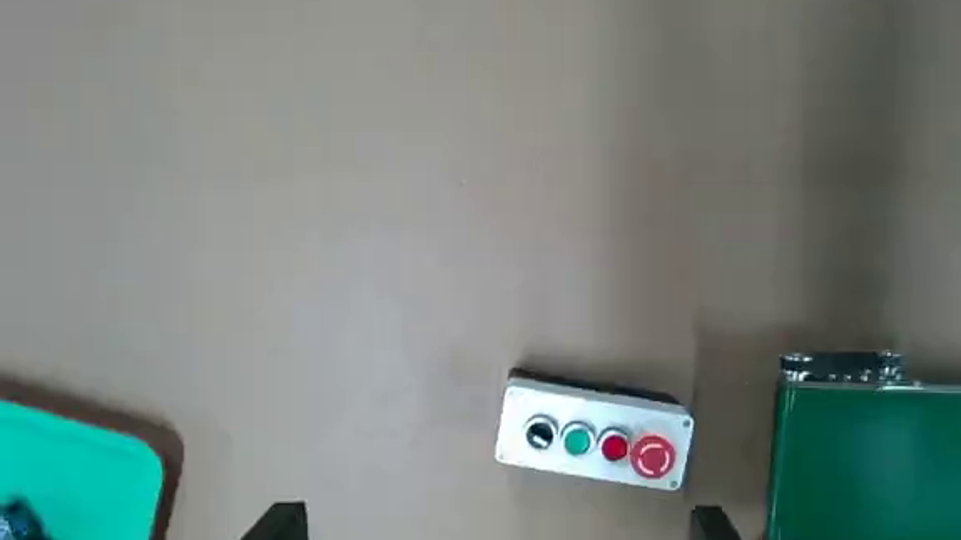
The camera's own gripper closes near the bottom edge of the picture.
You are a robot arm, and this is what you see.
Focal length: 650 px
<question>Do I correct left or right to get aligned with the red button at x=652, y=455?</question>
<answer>Right</answer>
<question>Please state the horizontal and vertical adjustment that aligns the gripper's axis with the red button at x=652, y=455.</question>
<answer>Right by 10.1 cm, down by 13.0 cm</answer>
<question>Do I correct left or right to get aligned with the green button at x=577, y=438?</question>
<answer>Right</answer>
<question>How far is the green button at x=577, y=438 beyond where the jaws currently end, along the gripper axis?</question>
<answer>39.9 cm</answer>
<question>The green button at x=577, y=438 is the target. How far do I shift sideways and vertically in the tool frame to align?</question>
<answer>Right by 3.6 cm, down by 11.7 cm</answer>
